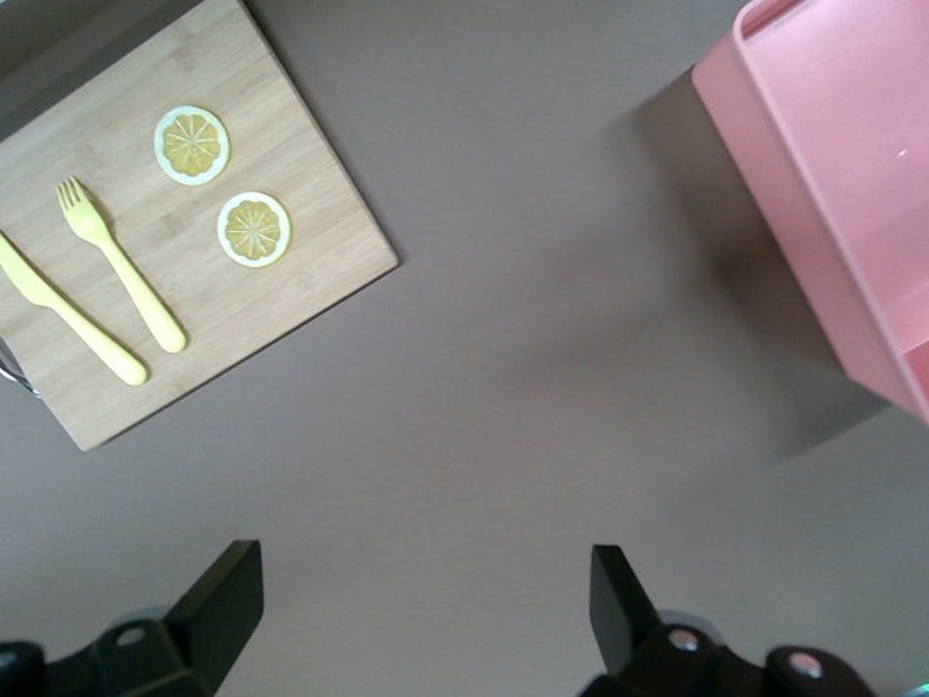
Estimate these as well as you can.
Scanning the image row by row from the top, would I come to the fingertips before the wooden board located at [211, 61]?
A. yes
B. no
B
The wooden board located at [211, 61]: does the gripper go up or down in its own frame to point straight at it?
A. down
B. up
B
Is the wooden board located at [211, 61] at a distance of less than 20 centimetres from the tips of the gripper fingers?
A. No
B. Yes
A
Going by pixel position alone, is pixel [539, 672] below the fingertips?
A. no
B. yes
B
